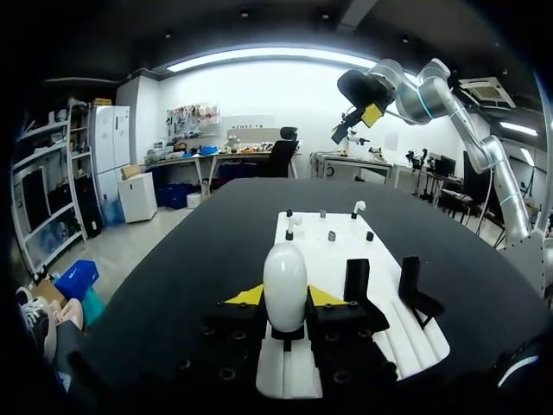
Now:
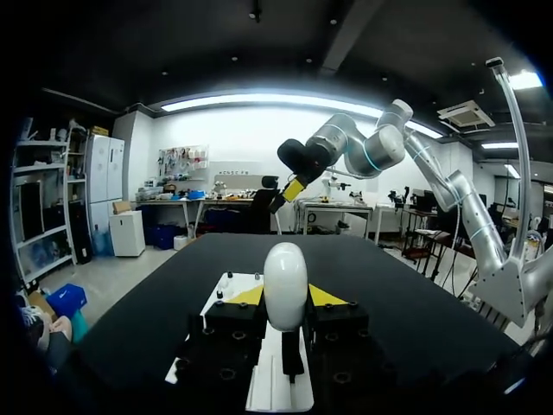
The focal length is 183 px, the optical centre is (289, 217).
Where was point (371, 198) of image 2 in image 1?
[390, 156]
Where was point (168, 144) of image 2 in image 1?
[177, 104]
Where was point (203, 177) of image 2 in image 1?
[215, 133]
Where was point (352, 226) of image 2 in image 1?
[369, 183]
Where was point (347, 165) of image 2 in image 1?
[399, 108]
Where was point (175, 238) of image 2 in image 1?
[188, 196]
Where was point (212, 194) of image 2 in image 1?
[226, 149]
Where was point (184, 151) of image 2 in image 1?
[194, 109]
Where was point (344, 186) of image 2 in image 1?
[363, 141]
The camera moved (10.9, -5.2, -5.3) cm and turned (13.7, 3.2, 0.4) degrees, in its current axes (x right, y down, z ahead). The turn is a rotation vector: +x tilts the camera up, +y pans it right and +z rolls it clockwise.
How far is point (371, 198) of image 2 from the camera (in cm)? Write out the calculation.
In image 1: (390, 156)
Lens distortion: too large to triangulate
Estimated depth ~ 268.5 cm
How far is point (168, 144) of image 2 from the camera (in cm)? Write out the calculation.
In image 1: (177, 104)
Lens distortion: too large to triangulate
Estimated depth ~ 283.8 cm
